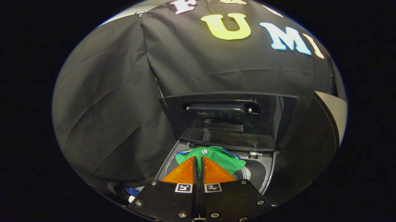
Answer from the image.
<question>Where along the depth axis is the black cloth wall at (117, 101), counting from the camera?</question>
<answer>474 millimetres.</answer>
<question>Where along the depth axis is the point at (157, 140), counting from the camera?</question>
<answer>729 millimetres.</answer>
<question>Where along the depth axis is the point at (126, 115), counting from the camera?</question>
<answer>534 millimetres.</answer>
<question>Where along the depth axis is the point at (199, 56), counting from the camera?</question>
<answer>572 millimetres.</answer>
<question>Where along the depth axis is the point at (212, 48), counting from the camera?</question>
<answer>525 millimetres.</answer>
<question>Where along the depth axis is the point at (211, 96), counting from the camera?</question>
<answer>225 millimetres.</answer>
